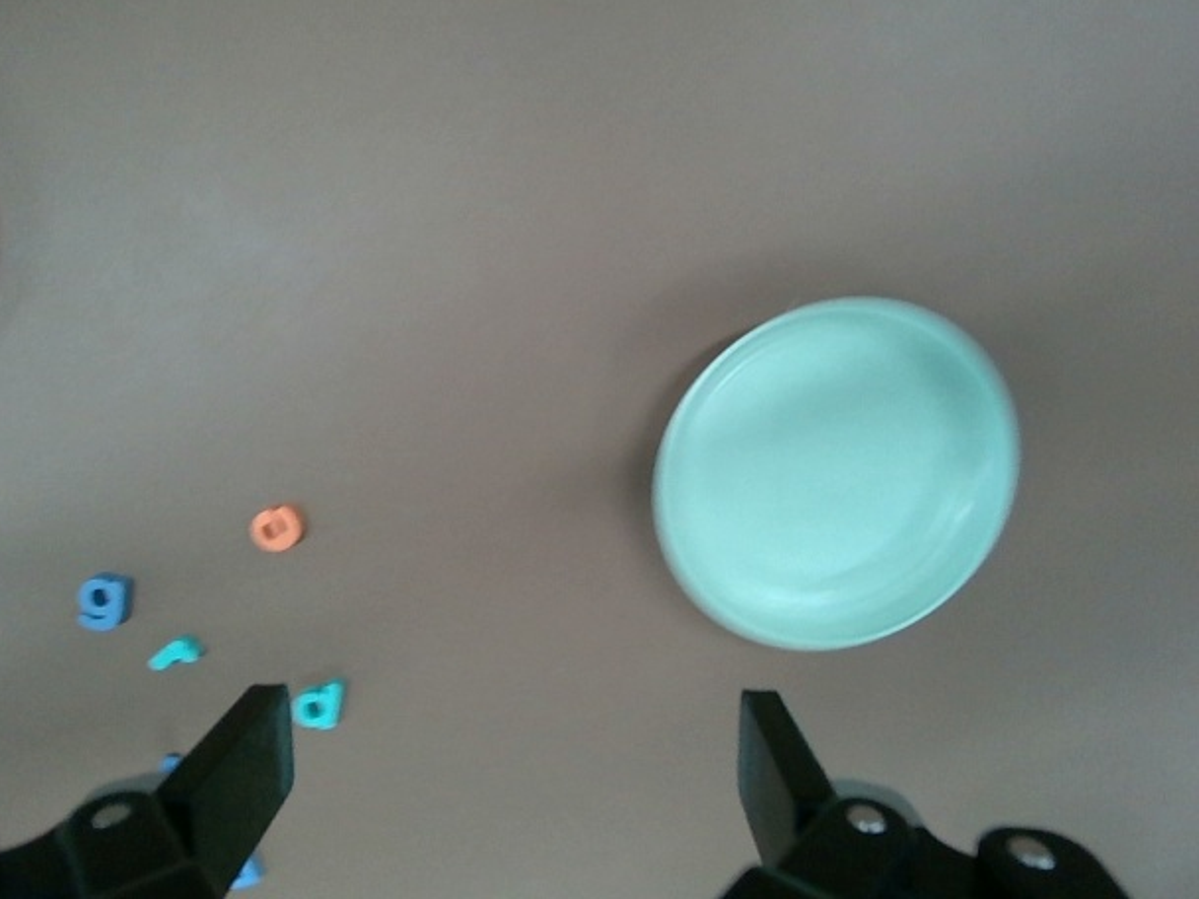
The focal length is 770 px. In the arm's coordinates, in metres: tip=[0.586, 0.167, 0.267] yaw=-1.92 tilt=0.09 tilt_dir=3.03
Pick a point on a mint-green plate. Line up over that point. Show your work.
Mint-green plate: pixel (837, 464)
Where the gripper would land: (537, 436)
Gap right in the picture ≈ 0.171 m
Gap up in the picture ≈ -0.019 m
Picture right, in the arm's axes = (cos(yaw), sin(yaw)) = (cos(-1.92), sin(-1.92)) = (-0.342, -0.940)
Picture up, in the arm's axes = (-sin(yaw), cos(yaw)) = (0.940, -0.342)
Move = gap right × picture right + gap up × picture up = 0.171 × (-0.342, -0.940) + (-0.019) × (0.940, -0.342) = (-0.076, -0.154) m
Goal = tip + move = (0.586, 0.167) + (-0.076, -0.154) = (0.510, 0.013) m
Length of the move = √((-0.076)² + (-0.154)²) = 0.172 m
Lined up already (within 0.02 m)? 0.172 ≥ 0.02, so no
